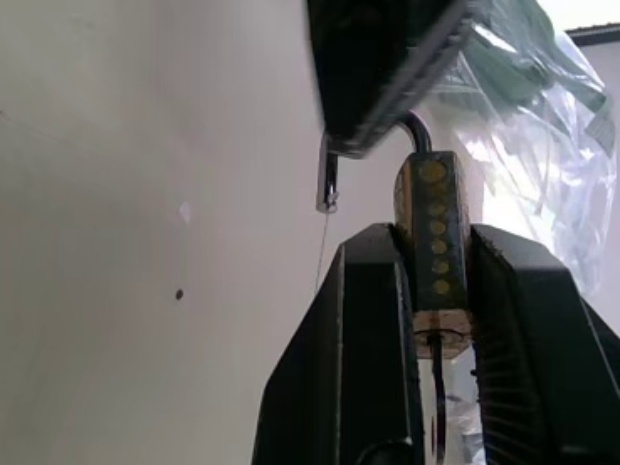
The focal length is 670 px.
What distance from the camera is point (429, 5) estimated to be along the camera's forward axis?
8.7cm

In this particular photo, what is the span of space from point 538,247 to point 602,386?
1.05 inches

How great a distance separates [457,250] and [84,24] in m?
0.123

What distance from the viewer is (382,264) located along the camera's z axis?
8.3 cm

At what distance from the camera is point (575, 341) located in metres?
0.067

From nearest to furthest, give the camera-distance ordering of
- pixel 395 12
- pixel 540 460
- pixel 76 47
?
pixel 540 460 → pixel 395 12 → pixel 76 47

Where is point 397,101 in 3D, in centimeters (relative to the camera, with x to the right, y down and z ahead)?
(1.3, -2.0, 9.9)

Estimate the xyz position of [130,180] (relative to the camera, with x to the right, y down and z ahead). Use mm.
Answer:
(-50, -15, 184)

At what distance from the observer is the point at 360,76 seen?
9.5 centimetres

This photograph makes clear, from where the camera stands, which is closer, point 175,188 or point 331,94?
point 331,94

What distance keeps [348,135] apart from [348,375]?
0.158 ft

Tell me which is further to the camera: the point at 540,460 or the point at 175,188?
the point at 175,188

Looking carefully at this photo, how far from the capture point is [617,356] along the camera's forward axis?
0.068 metres

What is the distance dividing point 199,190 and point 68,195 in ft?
0.190

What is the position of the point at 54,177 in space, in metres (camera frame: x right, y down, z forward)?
(-0.060, -0.013, 0.156)

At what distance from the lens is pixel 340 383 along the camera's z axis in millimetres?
65

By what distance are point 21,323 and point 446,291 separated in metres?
0.100

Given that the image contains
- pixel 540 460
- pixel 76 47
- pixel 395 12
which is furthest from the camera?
pixel 76 47

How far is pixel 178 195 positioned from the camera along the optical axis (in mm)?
204

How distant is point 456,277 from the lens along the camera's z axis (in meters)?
0.087

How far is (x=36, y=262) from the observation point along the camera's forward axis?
5.90 inches

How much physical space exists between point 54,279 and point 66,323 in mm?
11
